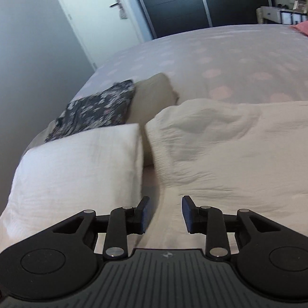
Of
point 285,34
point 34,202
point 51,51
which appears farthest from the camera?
point 51,51

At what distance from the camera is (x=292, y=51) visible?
1.663 ft

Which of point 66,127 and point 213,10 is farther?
point 213,10

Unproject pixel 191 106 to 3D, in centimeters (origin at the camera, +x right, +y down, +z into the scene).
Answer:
(6.9, -9.1, 32.1)

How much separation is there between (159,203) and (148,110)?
0.196 metres

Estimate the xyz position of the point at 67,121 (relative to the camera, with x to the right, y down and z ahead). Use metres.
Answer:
(-0.236, -0.088, 0.436)

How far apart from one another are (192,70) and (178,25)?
156.7 cm

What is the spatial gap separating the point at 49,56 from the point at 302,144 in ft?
6.271

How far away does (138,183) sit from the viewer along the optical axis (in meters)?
0.245

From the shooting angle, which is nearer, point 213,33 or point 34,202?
point 34,202

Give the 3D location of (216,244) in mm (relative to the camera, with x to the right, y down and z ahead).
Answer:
(25, 37, 62)

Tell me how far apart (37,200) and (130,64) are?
837mm

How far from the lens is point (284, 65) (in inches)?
17.67

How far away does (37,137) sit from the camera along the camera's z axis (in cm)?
49.6

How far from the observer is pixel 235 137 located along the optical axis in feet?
1.066

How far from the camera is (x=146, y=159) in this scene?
1.094ft

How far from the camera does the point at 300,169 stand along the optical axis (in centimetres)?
23.1

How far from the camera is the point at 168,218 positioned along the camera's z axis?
0.268 metres

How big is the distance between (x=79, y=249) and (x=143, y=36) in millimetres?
2153

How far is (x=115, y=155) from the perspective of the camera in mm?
245

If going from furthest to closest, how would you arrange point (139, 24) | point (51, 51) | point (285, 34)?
1. point (139, 24)
2. point (51, 51)
3. point (285, 34)

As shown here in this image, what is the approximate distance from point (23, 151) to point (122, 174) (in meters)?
1.302

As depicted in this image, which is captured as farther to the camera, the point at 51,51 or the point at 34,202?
the point at 51,51
